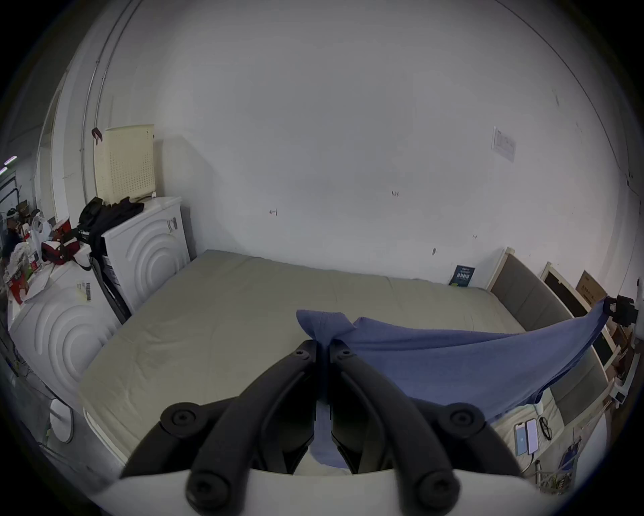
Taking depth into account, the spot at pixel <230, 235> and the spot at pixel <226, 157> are 49.5 centimetres apart.
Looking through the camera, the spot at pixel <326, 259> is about 114.4 centimetres away.
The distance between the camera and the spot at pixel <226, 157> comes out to 90.5 centimetres.
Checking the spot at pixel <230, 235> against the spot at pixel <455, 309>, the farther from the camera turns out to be the spot at pixel <230, 235>.
